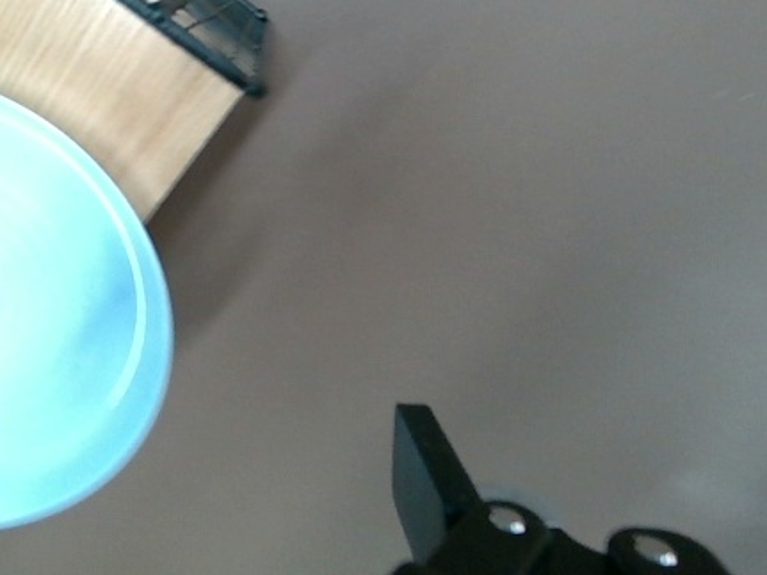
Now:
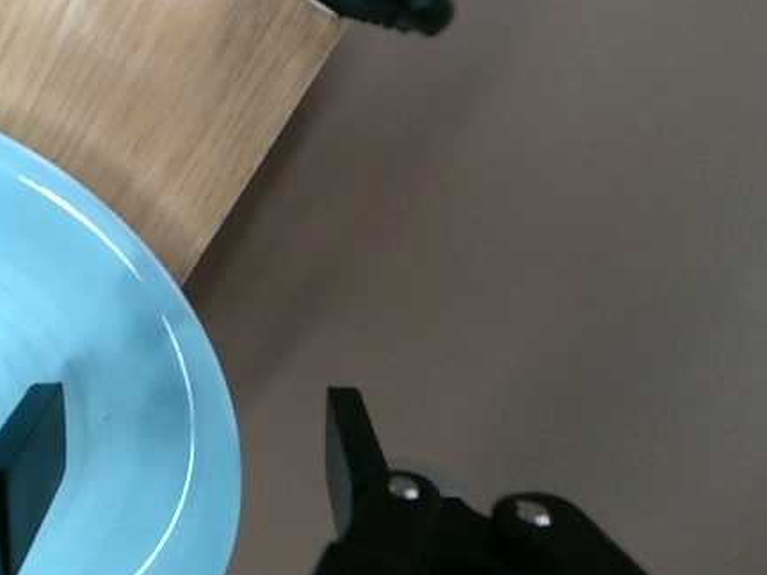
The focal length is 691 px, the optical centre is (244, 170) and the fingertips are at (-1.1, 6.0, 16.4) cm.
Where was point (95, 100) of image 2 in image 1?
[96, 97]
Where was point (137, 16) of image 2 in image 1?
[126, 50]
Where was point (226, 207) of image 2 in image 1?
[176, 175]
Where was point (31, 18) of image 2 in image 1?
[59, 40]
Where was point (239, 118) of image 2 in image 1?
[187, 119]
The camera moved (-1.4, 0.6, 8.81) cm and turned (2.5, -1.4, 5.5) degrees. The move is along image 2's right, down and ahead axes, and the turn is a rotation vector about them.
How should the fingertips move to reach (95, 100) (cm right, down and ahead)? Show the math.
Same point in image 1: (96, 97)
Lens distortion: small
Without the rotation = (96, 97) rotated by (-2.5, 1.4, -5.5) degrees = (109, 141)
Parallax in y = 141 - 100 = 41 px
Pixels from centre = 141 - 170 = -29 px
Depth = (focal length * move down - pixels from centre * move ahead) / parallax = (691 * 0.6 - (-29) * 8.81) / 41 = (414.6 - (-255.49)) / 41 = 670.09 / 41 = 16.3 cm
Right of the camera = (x - centre x) * depth / focal length = (95 - 244) * 16.3 / 691 = -3.5 cm
Down from the camera = (y - centre y) * depth / focal length = (100 - 170) * 16.3 / 691 = -1.7 cm
Offset = (right, down, depth) - fingertips = (-3.5, -1.7, 16.3) - (-1.1, 6.0, 16.4) = (-2.4, -7.7, -0.1) cm
Is that point where the fingertips would close? no
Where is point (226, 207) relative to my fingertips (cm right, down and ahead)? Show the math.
Same point in image 1: (176, 175)
Lens distortion: small
Without the rotation = (176, 175) rotated by (-2.5, 1.4, -5.5) degrees = (195, 211)
Parallax in x = 195 - 226 = -31 px
Pixels from centre = 195 - 244 = -49 px
Depth = (focal length * move right - pixels from centre * move ahead) / parallax = (691 * (-1.4) - (-49) * 8.81) / (-31) = (-967.4 - (-431.69)) / (-31) = -535.71 / (-31) = 17.3 cm
Right of the camera = (x - centre x) * depth / focal length = (226 - 244) * 17.3 / 691 = -0.5 cm
Down from the camera = (y - centre y) * depth / focal length = (207 - 170) * 17.3 / 691 = 0.9 cm
Offset = (right, down, depth) - fingertips = (-0.5, 0.9, 17.3) - (-1.1, 6.0, 16.4) = (0.6, -5.1, 0.9) cm
Is that point where the fingertips would close? no
